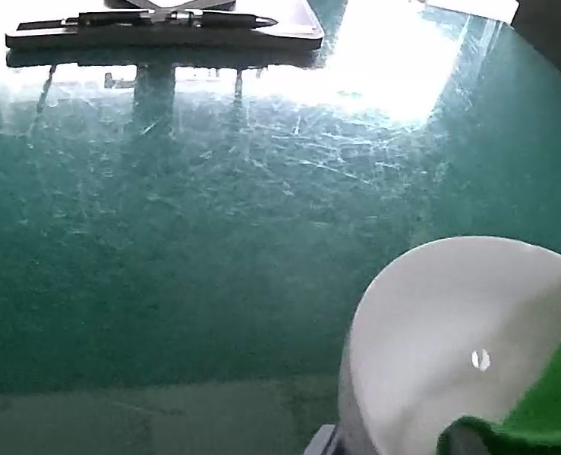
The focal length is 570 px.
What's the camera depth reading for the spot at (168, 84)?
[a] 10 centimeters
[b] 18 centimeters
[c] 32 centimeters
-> [c]
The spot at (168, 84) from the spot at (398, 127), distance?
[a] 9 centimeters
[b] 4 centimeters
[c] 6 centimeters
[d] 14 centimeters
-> [d]
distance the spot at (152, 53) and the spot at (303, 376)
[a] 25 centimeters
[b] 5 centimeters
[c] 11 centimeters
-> [a]
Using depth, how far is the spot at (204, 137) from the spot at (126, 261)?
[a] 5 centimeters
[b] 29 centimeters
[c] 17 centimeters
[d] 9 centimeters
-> [d]
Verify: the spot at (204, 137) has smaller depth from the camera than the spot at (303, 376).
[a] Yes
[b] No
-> [b]
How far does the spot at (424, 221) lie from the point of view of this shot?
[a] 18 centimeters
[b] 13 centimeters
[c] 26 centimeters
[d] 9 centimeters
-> [c]
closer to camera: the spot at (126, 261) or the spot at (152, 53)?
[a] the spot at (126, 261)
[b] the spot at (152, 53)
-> [a]
